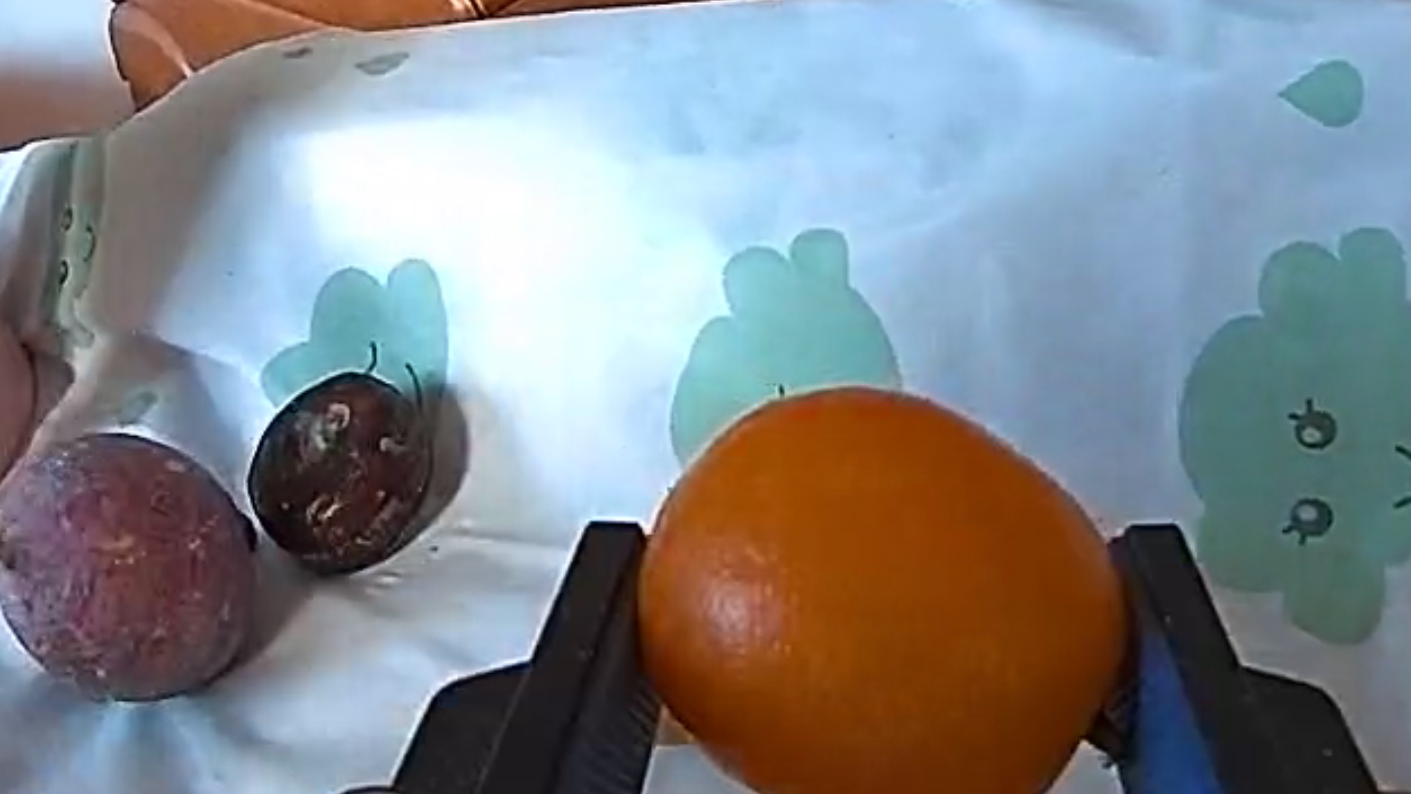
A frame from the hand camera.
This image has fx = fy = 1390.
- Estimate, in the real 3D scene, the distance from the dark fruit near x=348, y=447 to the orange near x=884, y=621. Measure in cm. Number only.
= 17.9
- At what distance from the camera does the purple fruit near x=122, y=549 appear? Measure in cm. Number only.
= 21.0
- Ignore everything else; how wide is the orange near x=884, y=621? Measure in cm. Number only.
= 3.7
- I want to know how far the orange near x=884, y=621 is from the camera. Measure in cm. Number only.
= 9.9
